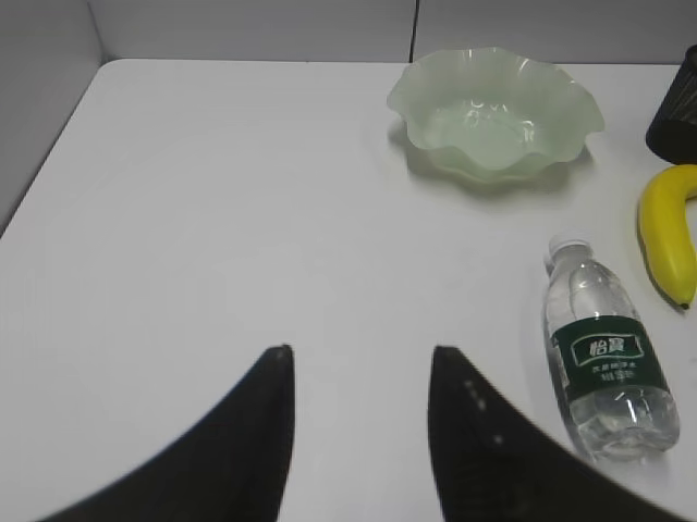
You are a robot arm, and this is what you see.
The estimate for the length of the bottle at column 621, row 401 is 17.6cm.
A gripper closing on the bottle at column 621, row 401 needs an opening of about 6.2cm.
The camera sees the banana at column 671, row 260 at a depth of 44.1cm.
